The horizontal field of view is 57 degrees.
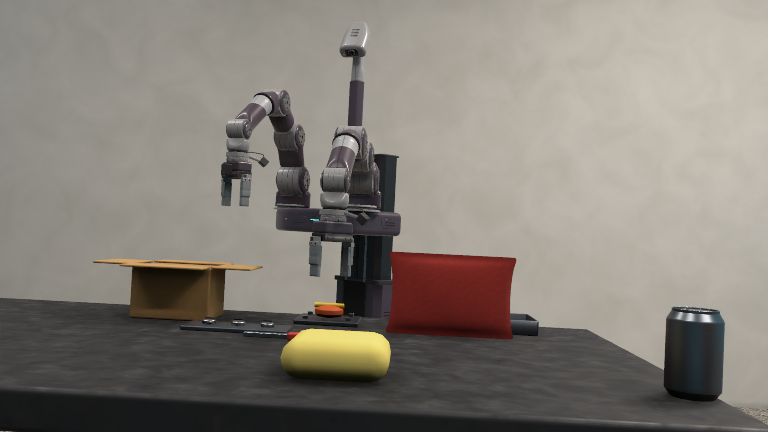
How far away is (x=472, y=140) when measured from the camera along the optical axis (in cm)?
496.9

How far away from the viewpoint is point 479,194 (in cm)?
495.8

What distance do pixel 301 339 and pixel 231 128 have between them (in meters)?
1.244

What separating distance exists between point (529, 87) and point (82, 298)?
3.491 meters

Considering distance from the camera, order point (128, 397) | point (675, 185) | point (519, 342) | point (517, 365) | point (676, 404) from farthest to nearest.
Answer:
point (675, 185), point (519, 342), point (517, 365), point (676, 404), point (128, 397)

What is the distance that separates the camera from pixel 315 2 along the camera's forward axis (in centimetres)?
503.1

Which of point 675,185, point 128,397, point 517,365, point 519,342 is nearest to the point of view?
point 128,397

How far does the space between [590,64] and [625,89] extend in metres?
0.299

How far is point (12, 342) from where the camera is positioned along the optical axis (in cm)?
122.0

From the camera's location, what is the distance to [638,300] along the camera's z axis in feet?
16.086

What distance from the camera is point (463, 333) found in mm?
1559

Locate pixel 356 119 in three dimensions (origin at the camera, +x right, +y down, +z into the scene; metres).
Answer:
(-0.097, -0.340, 2.499)

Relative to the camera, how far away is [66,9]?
5.089 meters

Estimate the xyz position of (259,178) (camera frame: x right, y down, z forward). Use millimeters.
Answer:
(-880, -265, 5011)

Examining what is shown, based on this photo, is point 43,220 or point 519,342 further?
point 43,220

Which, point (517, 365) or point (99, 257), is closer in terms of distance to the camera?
point (517, 365)

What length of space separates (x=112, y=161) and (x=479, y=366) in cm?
441.9

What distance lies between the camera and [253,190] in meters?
5.010

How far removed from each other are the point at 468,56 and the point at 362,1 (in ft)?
2.777

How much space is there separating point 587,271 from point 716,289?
88.9 cm

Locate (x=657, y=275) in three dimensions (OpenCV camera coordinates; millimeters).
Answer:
(1892, 412, 4903)

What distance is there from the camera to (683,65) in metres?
4.935

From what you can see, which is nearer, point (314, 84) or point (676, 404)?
point (676, 404)
